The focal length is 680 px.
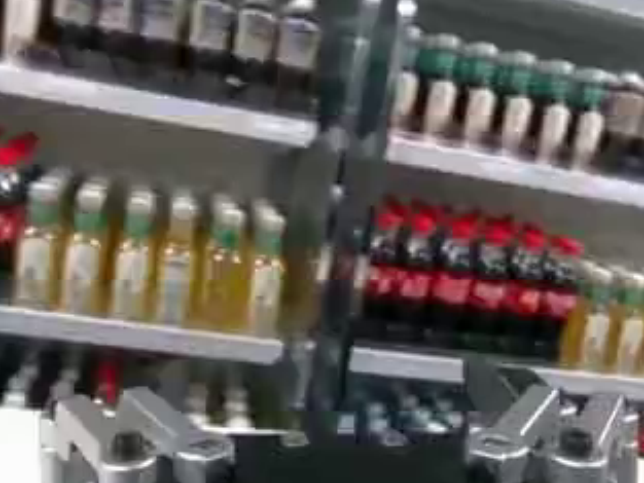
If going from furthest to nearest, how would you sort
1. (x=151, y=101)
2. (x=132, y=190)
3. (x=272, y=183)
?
(x=272, y=183) → (x=132, y=190) → (x=151, y=101)

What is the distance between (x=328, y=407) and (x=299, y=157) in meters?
0.43

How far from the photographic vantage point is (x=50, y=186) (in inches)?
40.55

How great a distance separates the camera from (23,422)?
0.53 metres

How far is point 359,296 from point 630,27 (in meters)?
0.80

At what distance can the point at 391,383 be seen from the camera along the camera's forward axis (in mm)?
1404

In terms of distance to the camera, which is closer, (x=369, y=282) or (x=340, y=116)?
(x=340, y=116)

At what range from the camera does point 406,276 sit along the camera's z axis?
119.0 cm

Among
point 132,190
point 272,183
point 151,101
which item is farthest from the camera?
point 272,183

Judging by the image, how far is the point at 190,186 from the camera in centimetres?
132.5

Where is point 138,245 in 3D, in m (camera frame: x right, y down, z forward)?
(-0.293, 0.006, 1.070)

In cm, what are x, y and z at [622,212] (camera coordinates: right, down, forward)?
(71.3, -7.1, 164.9)

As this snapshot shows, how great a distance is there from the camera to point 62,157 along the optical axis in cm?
128.6

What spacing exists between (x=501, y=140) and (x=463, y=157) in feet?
0.38

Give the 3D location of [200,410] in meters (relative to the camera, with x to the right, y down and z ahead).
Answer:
(-0.209, 0.286, 1.163)

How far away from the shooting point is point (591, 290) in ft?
4.24

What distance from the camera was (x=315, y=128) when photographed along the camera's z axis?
110.3 centimetres

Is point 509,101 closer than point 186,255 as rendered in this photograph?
No

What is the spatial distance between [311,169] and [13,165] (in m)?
0.47

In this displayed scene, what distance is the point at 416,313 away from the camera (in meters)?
1.21

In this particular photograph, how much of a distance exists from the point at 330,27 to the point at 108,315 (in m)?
0.60

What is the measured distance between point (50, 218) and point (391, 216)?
22.01 inches
